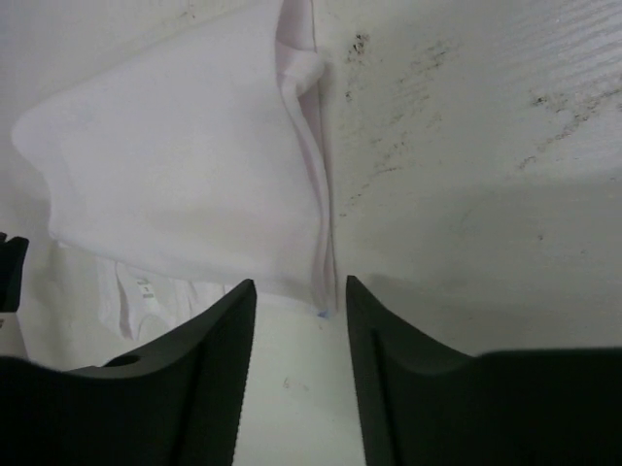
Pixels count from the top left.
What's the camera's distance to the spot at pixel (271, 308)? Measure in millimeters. Looks like 208mm.
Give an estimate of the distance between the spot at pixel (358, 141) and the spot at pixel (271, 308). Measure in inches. It's about 4.1in.
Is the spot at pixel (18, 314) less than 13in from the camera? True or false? False
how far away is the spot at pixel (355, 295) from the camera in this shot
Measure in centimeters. Roughly 12.3cm.
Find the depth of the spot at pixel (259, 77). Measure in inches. Roughly 7.1in from the viewpoint.
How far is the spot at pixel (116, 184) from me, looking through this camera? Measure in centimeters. About 29.6cm from the camera.
